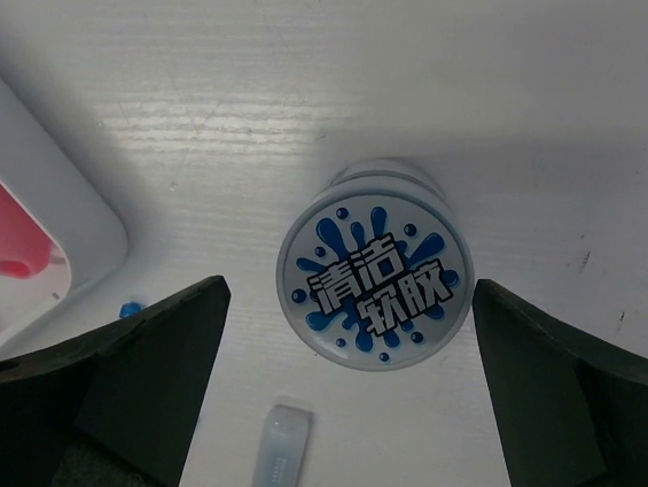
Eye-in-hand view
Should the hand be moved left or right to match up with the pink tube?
Aligning the TCP with the pink tube requires a shift to the left.
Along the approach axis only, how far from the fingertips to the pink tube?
The approach depth from the fingertips to the pink tube is about 3.3 cm.
